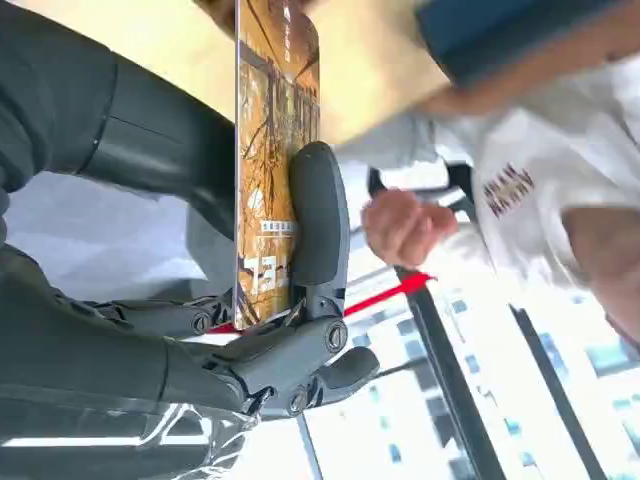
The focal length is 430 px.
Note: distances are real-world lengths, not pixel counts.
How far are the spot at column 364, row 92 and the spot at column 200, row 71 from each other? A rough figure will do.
The Euclidean distance from the spot at column 364, row 92 to the spot at column 200, row 71 measures 9 inches.
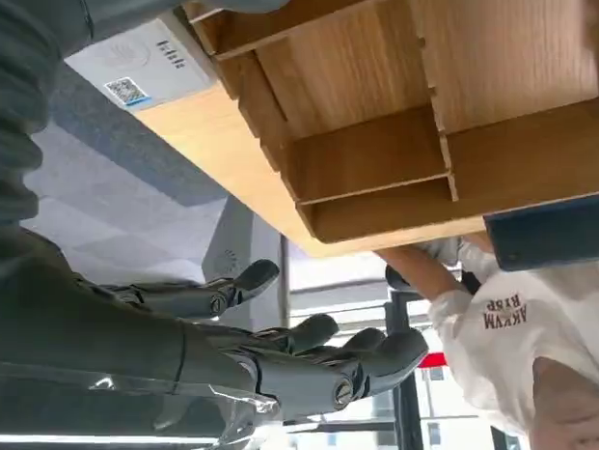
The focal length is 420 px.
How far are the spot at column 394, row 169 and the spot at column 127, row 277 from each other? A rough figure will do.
The Euclidean distance from the spot at column 394, row 169 to the spot at column 127, row 277 measures 117 inches.
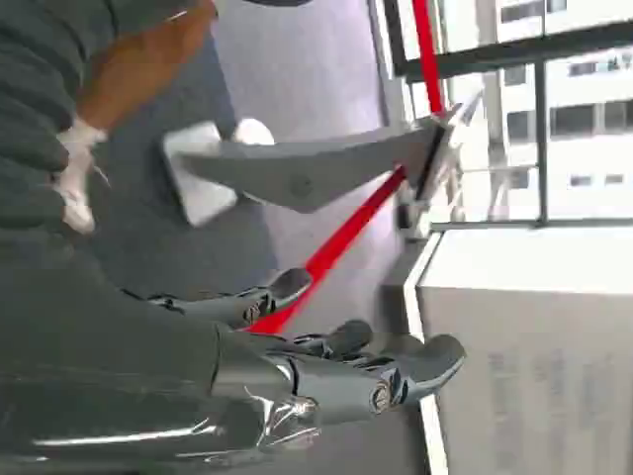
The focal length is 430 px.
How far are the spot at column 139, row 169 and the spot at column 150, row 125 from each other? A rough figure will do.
The Euclidean distance from the spot at column 139, row 169 to the spot at column 150, row 125 measures 6 inches.
